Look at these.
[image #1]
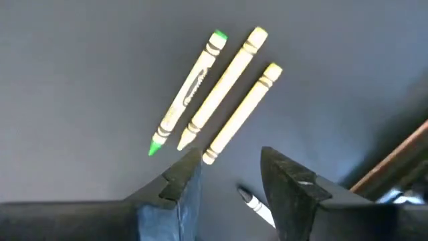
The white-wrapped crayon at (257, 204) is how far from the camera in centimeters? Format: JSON {"answer_cm": 17.8}
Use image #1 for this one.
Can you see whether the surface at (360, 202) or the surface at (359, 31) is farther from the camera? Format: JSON {"answer": "surface at (359, 31)"}
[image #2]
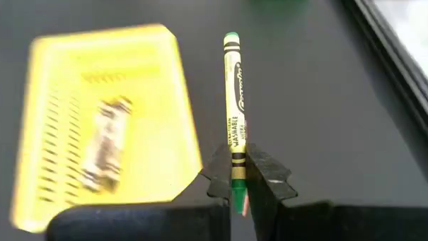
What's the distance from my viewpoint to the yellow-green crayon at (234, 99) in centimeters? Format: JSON {"answer_cm": 11.3}
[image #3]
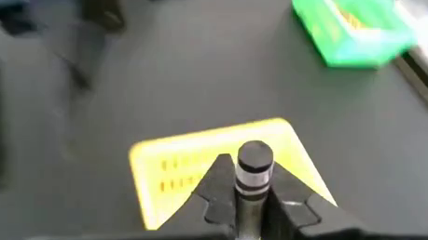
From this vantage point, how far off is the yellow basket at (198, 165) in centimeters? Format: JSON {"answer_cm": 21.5}
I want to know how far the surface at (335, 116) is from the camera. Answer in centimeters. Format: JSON {"answer_cm": 32.9}
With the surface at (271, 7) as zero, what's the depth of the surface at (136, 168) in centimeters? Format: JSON {"answer_cm": -26.0}
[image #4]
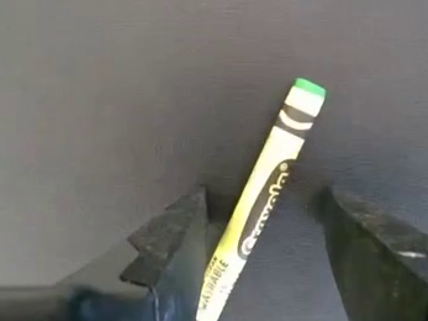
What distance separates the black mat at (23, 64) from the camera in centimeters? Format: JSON {"answer_cm": 10.7}
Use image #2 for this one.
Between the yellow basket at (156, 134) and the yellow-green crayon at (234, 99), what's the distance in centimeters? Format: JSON {"answer_cm": 13.6}
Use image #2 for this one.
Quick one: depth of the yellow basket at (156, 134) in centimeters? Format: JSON {"answer_cm": 22.9}
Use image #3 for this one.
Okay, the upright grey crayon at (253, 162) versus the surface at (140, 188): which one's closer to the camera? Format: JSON {"answer": "upright grey crayon at (253, 162)"}
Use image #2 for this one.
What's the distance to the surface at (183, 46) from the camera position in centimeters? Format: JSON {"answer_cm": 28.7}
